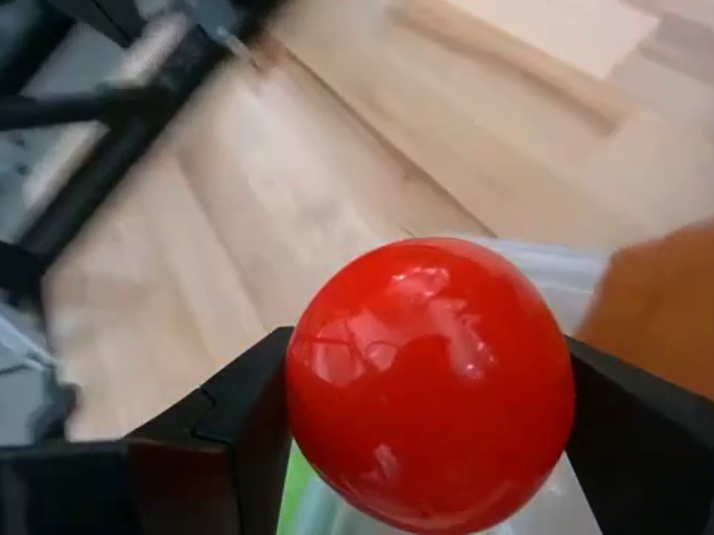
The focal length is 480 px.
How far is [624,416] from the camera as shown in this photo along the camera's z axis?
0.254ft

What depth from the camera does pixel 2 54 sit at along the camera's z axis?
2.221ft

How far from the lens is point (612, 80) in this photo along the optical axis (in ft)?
0.790

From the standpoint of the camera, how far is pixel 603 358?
90mm

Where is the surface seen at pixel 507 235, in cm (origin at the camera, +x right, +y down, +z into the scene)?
(7.8, -1.6, 24.3)

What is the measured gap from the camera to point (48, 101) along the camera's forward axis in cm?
42.7

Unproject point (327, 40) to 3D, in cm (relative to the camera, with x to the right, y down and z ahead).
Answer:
(-2.3, -18.0, 38.3)

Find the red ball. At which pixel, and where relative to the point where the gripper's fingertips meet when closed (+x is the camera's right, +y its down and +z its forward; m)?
(423, 378), offset (-0.005, -0.002, -0.033)

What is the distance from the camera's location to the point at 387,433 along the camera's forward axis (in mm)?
75

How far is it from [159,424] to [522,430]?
0.179 ft

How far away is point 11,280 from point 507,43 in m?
0.504

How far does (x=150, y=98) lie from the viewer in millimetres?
463

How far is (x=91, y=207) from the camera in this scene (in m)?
0.495

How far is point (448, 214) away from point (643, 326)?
15.0 centimetres

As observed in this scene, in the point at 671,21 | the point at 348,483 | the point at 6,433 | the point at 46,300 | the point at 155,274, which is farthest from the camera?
the point at 46,300

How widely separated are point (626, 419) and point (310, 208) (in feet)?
0.892

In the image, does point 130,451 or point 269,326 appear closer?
point 130,451

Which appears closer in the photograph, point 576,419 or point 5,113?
point 576,419
